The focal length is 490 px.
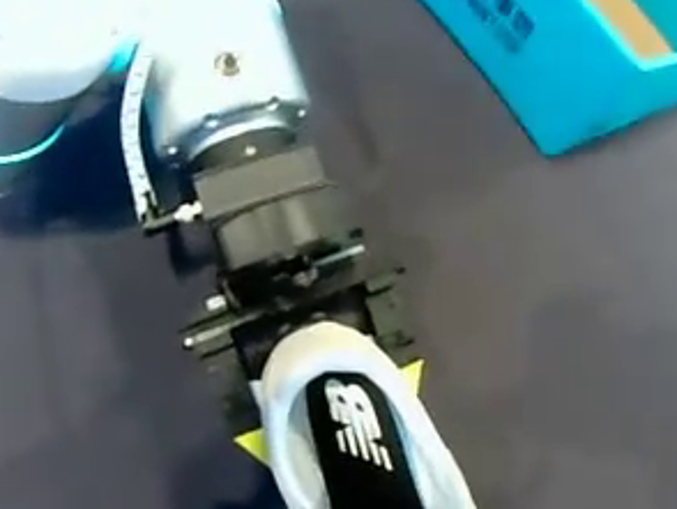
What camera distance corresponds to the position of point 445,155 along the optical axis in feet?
1.252

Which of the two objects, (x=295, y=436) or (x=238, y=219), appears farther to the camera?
(x=295, y=436)

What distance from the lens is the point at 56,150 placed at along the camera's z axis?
361 mm

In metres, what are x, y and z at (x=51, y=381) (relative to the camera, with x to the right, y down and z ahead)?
(-0.214, 0.083, 0.305)

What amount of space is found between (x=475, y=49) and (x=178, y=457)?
1.351 ft

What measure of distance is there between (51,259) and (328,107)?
9.79 inches

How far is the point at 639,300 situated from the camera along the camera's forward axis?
14.18 inches

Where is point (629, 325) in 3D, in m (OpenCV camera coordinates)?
(0.244, 0.050, 0.352)

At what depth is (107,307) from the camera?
1.067ft

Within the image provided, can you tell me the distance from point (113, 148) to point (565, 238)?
37.4 cm

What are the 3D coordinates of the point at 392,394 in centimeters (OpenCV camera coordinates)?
(2.8, 7.3, 24.6)

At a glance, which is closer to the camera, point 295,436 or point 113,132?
point 295,436

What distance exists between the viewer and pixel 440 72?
408 mm

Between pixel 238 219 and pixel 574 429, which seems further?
pixel 574 429

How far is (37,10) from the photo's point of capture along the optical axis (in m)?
0.183

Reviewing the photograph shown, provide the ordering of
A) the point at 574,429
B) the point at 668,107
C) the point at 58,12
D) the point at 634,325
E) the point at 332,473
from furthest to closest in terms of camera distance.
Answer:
the point at 668,107
the point at 634,325
the point at 574,429
the point at 332,473
the point at 58,12

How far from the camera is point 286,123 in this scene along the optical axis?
0.892 ft

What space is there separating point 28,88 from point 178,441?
24.1 centimetres

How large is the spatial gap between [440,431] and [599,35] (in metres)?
0.300

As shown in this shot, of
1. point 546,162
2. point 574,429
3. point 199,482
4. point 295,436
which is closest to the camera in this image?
point 295,436

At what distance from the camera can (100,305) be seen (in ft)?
1.067

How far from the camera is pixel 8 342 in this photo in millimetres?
311

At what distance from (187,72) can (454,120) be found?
233 millimetres
